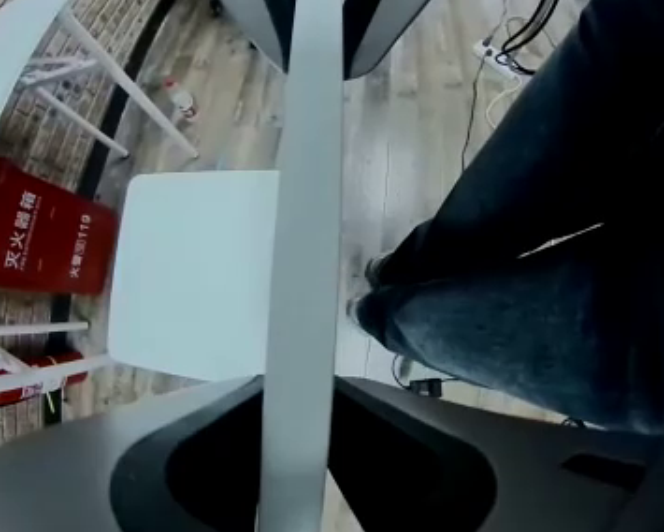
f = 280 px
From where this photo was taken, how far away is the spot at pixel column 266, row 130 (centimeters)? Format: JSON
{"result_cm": 94.5}
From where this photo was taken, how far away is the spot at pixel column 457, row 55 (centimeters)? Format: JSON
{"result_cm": 99.5}
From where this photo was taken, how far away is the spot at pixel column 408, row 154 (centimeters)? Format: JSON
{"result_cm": 93.9}
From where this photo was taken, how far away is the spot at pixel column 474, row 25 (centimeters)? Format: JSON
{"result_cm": 102.0}
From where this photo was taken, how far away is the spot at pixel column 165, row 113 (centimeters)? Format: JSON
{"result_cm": 95.8}
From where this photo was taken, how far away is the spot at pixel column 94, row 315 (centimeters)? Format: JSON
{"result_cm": 85.5}
